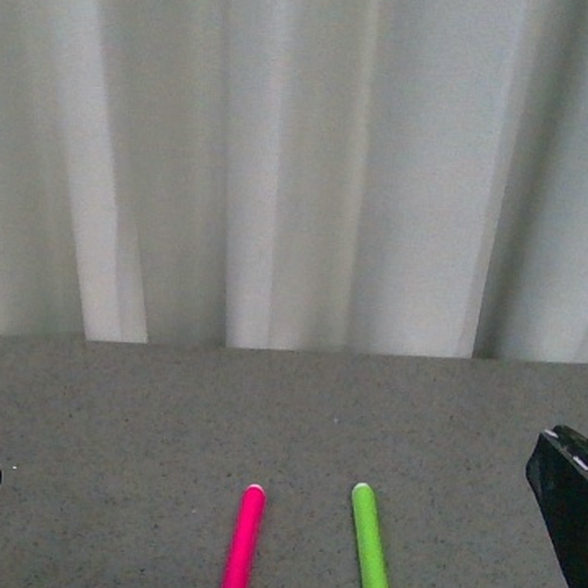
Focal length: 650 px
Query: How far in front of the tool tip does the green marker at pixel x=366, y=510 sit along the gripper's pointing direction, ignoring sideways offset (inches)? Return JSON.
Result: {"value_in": 9.4}
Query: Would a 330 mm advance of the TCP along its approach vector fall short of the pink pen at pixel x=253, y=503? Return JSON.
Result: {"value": false}
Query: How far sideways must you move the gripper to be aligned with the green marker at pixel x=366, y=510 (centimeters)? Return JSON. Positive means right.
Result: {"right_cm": 10.5}
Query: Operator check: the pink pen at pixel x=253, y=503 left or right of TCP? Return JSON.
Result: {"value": "right"}
